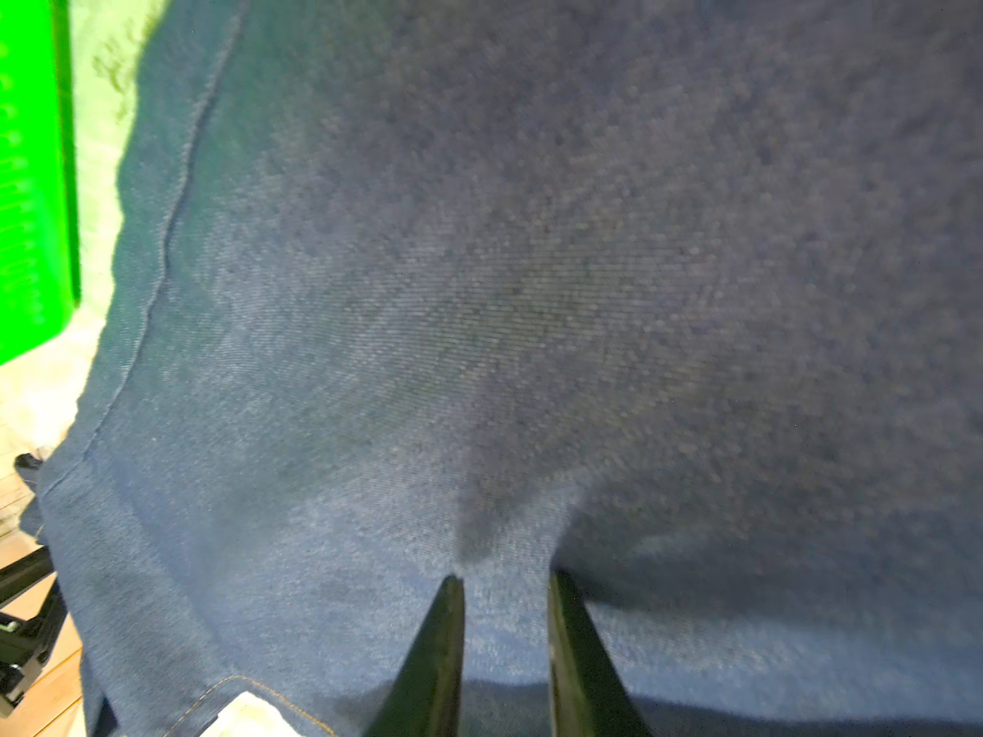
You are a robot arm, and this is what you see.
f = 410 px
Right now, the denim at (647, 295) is 3 in from the gripper tips.
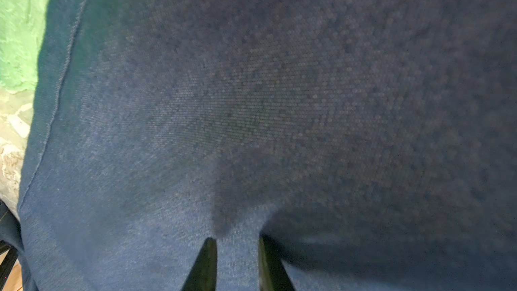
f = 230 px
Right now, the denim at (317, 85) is 3 in from the gripper tips.
